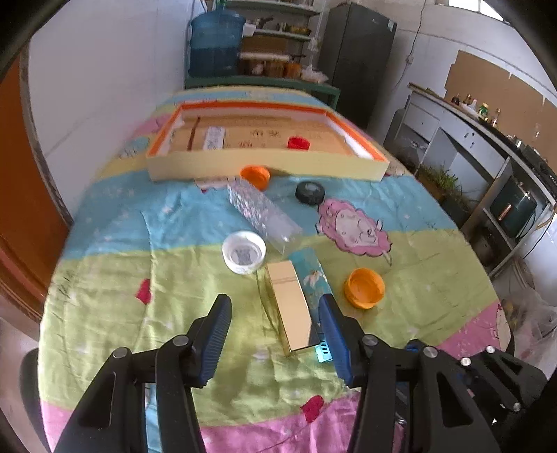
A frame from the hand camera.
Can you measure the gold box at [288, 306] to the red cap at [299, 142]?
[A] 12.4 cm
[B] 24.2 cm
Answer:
B
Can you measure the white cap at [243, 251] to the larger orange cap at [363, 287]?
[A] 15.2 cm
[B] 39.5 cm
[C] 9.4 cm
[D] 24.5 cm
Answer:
C
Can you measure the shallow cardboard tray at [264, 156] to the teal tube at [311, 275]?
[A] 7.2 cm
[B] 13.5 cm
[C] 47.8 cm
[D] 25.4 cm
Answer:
B
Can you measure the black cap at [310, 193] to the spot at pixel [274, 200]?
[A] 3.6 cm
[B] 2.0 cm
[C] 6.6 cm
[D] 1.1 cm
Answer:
A
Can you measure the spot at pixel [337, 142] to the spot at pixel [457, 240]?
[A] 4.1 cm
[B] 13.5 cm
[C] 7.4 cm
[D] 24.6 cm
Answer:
D
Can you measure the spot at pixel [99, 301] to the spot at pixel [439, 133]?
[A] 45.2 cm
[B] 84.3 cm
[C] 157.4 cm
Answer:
C
